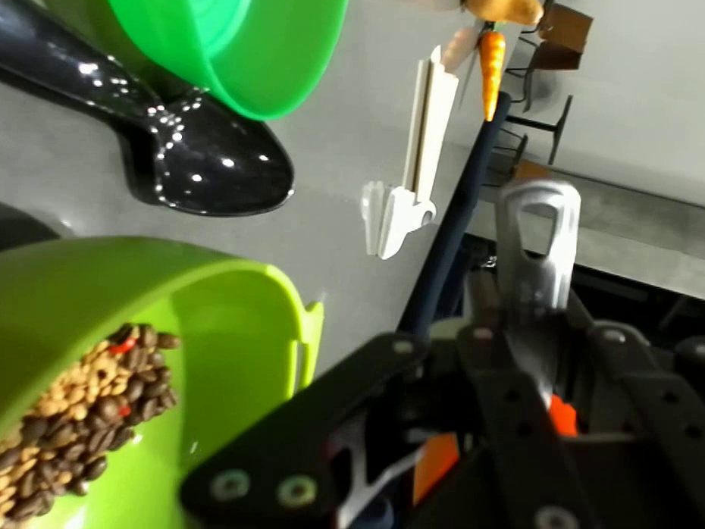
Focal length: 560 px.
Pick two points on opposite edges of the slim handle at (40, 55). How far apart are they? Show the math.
True size ≈ 1.9 cm
Endpoints: (29, 81), (56, 21)
Size in the image = sqrt((56 - 29)^2 + (81 - 21)^2) = 66 px
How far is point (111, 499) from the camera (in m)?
0.231
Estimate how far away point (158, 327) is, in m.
0.222
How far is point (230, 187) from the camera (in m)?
0.248
